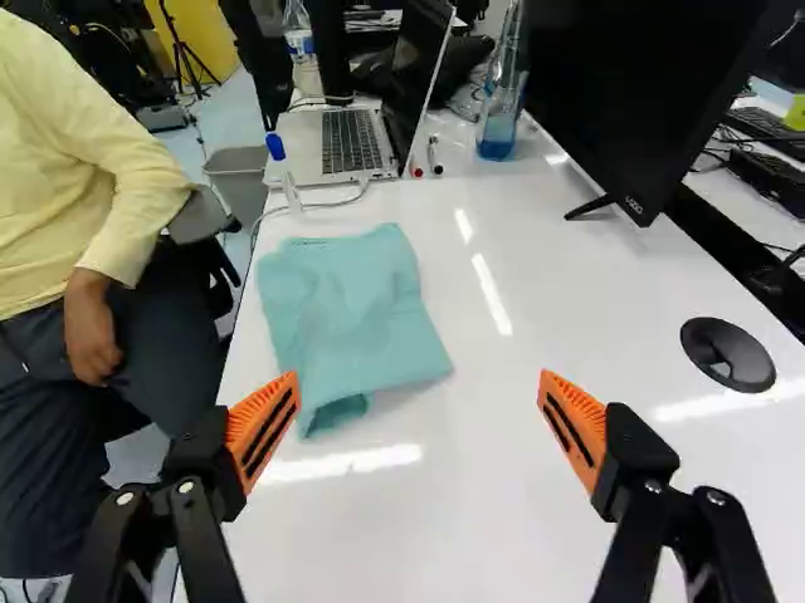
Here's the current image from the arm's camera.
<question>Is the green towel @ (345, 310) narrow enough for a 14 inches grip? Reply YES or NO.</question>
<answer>YES.</answer>
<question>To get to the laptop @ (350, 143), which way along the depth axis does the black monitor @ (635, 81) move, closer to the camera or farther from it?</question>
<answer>Farther.</answer>
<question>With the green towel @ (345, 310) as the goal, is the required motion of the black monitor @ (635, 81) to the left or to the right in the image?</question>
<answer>Left.</answer>
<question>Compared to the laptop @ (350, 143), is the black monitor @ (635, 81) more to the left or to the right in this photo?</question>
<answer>Right.</answer>
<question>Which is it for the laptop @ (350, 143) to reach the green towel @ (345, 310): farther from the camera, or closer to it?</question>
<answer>Closer.</answer>
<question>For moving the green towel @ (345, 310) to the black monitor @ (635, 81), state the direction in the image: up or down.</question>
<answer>Up.</answer>
